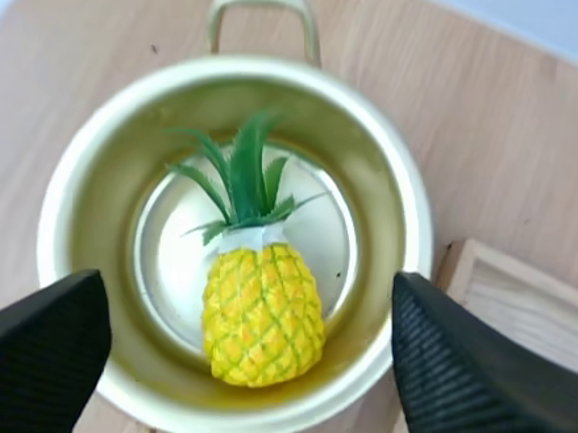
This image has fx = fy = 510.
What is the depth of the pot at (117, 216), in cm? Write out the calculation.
Physical size ≈ 17.7 cm
Edges: (122, 89), (347, 406)
Size in the image = √((347 − 122)² + (406 − 89)²) = 389 px
Depth = focal length × physical size ÷ size in the image = 510 × 17.7 ÷ 389 = 23.2 cm
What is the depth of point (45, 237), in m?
0.224
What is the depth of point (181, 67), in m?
0.254
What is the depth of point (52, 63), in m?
0.336
